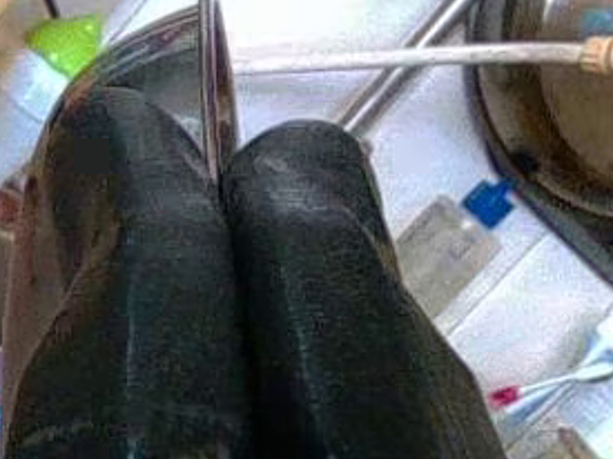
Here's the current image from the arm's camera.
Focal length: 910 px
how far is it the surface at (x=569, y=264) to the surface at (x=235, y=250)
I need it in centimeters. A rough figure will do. 73 cm
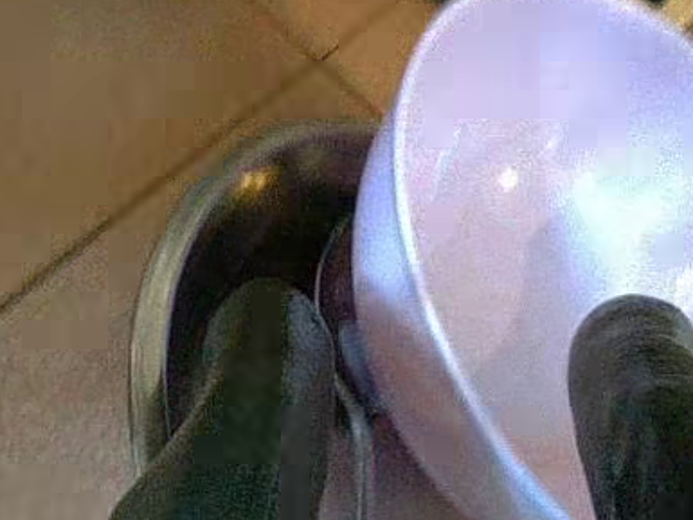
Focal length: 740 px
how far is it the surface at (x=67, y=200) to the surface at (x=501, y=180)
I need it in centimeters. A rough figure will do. 12 cm
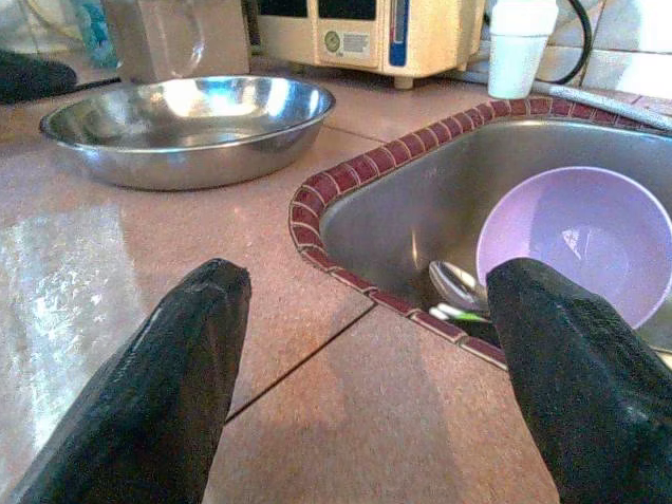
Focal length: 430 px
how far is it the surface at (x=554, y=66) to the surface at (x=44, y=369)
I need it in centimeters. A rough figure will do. 50 cm
